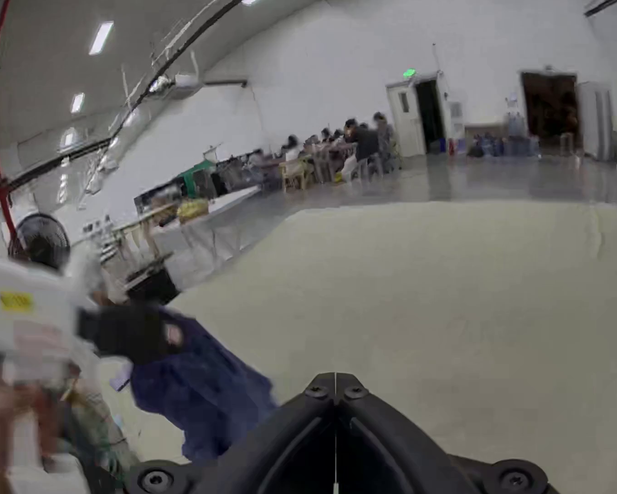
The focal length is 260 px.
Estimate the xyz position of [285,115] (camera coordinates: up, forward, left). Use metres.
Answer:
(4.252, 7.722, 0.825)

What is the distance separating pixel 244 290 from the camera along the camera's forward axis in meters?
0.90

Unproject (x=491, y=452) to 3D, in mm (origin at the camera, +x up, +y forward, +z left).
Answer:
(-286, 220, -249)

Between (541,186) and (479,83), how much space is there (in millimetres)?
3765

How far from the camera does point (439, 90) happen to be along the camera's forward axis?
5.08 meters

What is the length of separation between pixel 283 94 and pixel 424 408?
28.809ft

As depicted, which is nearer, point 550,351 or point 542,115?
point 550,351

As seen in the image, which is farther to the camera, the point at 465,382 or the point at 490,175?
the point at 490,175

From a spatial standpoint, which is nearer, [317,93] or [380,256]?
[380,256]

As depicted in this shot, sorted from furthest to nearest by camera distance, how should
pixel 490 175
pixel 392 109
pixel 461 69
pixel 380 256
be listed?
pixel 392 109 > pixel 461 69 > pixel 490 175 > pixel 380 256

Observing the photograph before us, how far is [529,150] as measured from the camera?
391.4 centimetres

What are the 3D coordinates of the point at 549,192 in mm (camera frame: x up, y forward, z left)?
(760, 2264, -3014)

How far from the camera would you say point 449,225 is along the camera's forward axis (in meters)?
0.92

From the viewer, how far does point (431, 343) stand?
454 millimetres

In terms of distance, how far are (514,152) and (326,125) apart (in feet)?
16.82

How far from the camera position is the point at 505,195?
98.41 inches

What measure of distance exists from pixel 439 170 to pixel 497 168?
113.6 cm

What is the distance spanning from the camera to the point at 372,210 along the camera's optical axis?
133.4cm

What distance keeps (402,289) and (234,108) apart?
9937 millimetres

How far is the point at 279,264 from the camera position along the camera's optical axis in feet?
3.36

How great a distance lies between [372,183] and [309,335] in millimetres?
4247

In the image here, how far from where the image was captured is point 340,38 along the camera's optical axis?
5.67 metres

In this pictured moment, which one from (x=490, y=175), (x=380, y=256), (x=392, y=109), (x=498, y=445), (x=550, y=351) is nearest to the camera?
(x=498, y=445)
